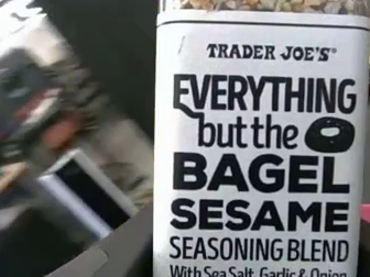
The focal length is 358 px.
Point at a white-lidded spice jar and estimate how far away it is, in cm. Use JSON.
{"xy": [259, 150], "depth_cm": 6.6}
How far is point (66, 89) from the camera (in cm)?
311.8
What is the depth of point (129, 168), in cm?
355.9
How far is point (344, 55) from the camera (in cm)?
6.6
